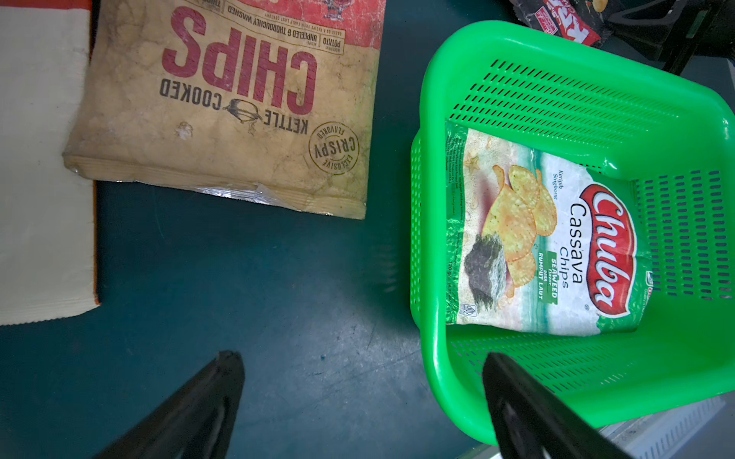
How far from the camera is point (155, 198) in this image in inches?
7.61

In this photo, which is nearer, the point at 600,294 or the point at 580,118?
the point at 580,118

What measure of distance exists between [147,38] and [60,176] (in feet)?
0.355

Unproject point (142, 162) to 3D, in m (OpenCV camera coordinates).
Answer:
(-0.158, -0.041, 0.183)

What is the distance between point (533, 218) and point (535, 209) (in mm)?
10

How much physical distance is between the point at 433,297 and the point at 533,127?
21.5 centimetres

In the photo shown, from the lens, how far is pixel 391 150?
25.1 cm

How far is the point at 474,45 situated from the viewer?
0.562 ft

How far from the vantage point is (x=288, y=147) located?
0.211 meters

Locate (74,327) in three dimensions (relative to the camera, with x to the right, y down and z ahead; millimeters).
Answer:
(-199, 67, 176)

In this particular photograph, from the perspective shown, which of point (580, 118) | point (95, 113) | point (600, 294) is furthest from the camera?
point (600, 294)

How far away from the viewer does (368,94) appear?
23.4cm

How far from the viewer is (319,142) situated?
21.9cm

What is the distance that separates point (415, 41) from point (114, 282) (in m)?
0.326

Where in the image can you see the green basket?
(433, 99)

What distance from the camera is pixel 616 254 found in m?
0.282

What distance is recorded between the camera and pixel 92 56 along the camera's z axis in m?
0.181

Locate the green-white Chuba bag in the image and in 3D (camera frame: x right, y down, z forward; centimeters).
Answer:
(557, 246), at (20.7, 2.3, 27.6)

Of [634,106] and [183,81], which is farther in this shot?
[634,106]
